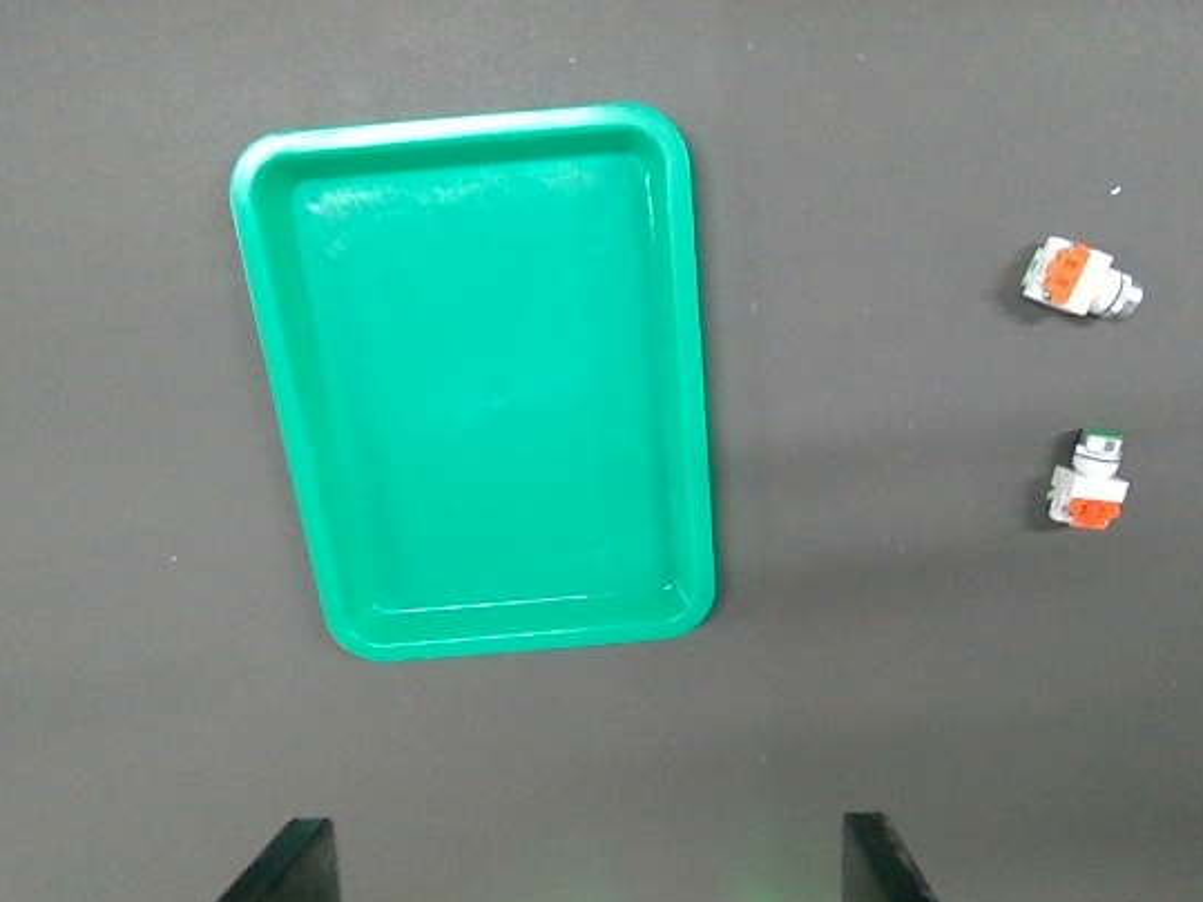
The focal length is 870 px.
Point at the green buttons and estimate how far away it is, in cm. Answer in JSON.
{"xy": [1083, 275], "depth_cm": 51.5}
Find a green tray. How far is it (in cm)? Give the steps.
Pixel: (485, 380)
Opposite edges: (455, 119), (503, 653)
Span in the image = √((503 − 455)² + (653 − 119)²) = 536 px
Physical span ≈ 33.2 cm
Distance = focal length × physical span ÷ span in the image = 870 × 33.2 ÷ 536 = 53.9 cm
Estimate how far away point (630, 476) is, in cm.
57.9
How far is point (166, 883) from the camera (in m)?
0.685
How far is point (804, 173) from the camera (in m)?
0.519
